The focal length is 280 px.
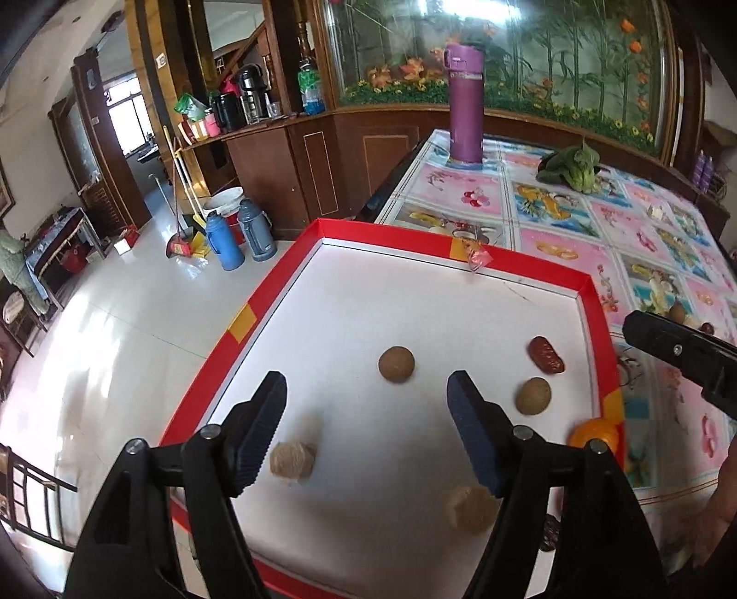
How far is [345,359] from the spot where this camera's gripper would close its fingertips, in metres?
0.057

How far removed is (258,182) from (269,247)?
0.386 m

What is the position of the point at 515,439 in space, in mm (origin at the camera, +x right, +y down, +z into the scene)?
(45, 40, 69)

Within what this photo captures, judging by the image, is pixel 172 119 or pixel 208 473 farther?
pixel 172 119

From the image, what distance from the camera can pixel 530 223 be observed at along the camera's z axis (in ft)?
0.974

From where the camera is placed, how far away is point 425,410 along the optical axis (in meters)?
0.158

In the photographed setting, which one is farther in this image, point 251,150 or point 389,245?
point 251,150

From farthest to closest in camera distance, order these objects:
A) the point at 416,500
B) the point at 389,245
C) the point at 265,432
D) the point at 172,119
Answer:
the point at 172,119
the point at 389,245
the point at 416,500
the point at 265,432

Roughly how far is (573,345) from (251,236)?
153.4 cm

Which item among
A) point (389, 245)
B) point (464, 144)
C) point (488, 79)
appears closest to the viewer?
point (389, 245)

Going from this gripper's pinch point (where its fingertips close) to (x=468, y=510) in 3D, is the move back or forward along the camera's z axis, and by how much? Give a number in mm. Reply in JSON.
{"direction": "back", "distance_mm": 29}

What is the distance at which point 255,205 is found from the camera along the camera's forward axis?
55.32 inches

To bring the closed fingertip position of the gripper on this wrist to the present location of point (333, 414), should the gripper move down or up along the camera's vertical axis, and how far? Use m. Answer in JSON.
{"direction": "down", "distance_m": 0.032}

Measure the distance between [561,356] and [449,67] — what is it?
457 mm

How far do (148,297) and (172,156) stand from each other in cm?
95.6

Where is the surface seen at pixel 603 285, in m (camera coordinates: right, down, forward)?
(0.247, -0.018, 0.217)

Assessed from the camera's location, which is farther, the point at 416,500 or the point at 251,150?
the point at 251,150

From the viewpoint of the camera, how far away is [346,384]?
173mm

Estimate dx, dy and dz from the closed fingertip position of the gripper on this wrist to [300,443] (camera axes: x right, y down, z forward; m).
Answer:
(-0.035, 0.041, 0.006)

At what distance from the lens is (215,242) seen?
1.402 meters

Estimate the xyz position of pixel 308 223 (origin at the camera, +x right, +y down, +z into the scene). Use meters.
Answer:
(-0.323, -0.454, 1.535)

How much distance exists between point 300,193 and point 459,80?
1193mm

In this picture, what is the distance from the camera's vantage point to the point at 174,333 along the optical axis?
4.143 ft

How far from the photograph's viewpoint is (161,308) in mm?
1418

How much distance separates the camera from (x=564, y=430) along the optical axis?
0.441 ft

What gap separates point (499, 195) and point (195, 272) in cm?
182.3

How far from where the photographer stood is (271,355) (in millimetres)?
190
